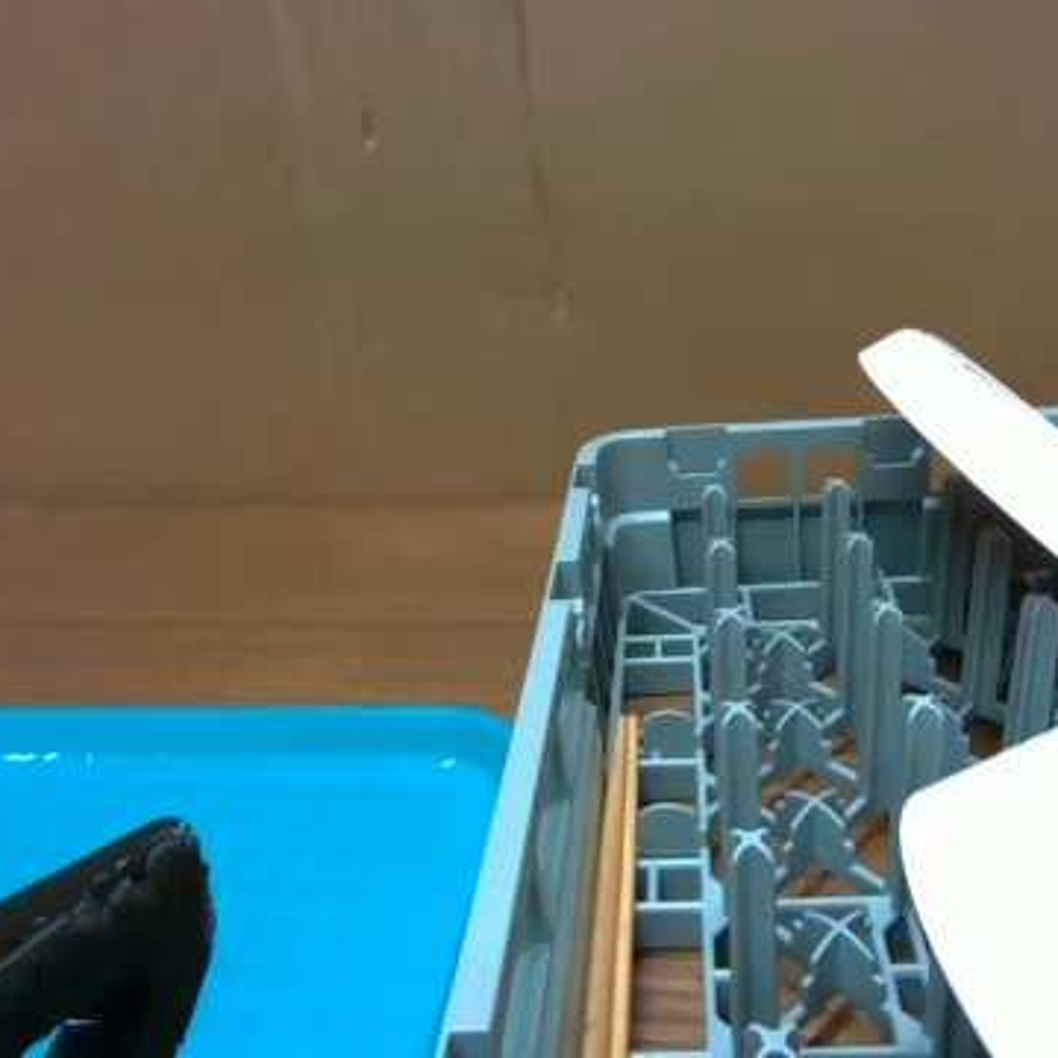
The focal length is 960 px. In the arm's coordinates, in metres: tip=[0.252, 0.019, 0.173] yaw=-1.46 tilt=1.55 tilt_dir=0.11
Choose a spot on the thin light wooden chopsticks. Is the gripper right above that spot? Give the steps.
Thin light wooden chopsticks: at (618, 880)
Spot straight below the gripper: below the image
Offset right in the image ≈ -0.022 m
Offset up in the image ≈ 0.153 m
Image right, in the arm's axes = (cos(yaw), sin(yaw)) = (cos(-1.46), sin(-1.46)) = (0.111, -0.994)
Image up, in the arm's axes = (-sin(yaw), cos(yaw)) = (0.994, 0.111)
Move = offset right · image right + offset up · image up = -0.022 · (0.111, -0.994) + 0.153 · (0.994, 0.111) = (0.150, 0.039) m
Goal = tip + move = (0.252, 0.019) + (0.150, 0.039) = (0.402, 0.058) m
Distance to move = √(0.150² + 0.039²) = 0.155 m
Lined up (within 0.02 m)? 0.155 ≥ 0.02, so no
